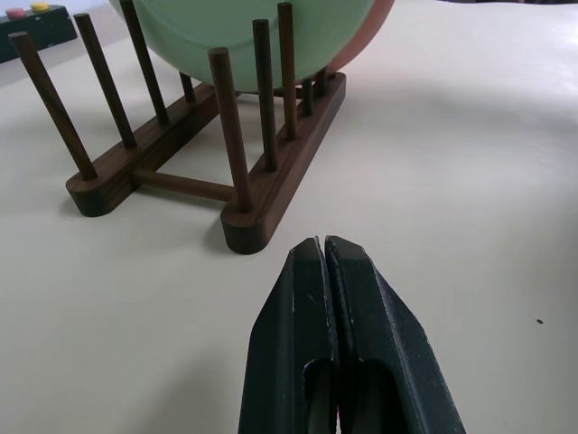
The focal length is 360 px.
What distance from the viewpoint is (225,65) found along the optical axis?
148mm

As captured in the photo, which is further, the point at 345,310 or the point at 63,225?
the point at 63,225

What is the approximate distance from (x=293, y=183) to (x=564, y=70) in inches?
12.09

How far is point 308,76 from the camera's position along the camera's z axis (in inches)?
9.24

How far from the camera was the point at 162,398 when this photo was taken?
0.126m

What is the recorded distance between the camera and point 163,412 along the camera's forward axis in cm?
12.3

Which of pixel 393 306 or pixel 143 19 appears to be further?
pixel 143 19

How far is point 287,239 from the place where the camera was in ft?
0.628

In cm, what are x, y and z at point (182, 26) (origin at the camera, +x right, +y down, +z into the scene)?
(-6.9, -12.3, 22.7)

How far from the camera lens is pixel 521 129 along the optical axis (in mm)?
260

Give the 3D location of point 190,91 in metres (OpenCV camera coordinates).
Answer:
(-0.080, -0.102, 0.287)

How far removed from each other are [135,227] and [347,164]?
139 mm

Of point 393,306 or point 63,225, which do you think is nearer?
point 393,306

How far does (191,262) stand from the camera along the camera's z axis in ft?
0.593

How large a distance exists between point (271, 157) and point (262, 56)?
5.4 centimetres

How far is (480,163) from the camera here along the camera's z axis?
0.231 metres

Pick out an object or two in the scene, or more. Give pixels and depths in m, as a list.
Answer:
- rack (272, 172): 0.206 m

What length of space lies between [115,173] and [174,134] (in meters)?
0.064
